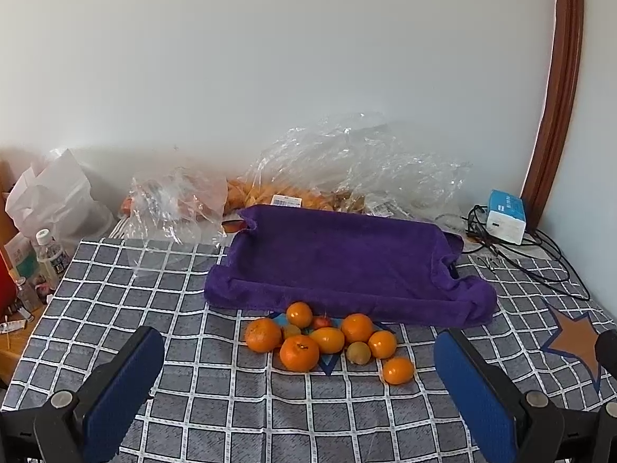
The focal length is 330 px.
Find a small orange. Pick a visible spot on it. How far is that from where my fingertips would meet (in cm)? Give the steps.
Where the fingertips would meet: pixel (298, 320), depth: about 13.1 cm
Small orange: pixel (300, 353), depth: about 32.4 cm
Ahead = object depth - fingertip depth = 32.4 - 13.1 = 19.3 cm
Right of the fingertips: about 0.1 cm
Down from the fingertips: about 8.7 cm
Straight-line distance = sqrt(ahead^2 + right^2 + down^2) = sqrt(19.3^2 + 0.1^2 + 8.7^2) = 21.2 cm
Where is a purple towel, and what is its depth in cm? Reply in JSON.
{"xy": [344, 264], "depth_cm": 49.7}
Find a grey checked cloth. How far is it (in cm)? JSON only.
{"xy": [247, 457], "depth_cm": 24.6}
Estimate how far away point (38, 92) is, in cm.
53.8
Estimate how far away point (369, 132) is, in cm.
63.0
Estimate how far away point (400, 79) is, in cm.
58.3
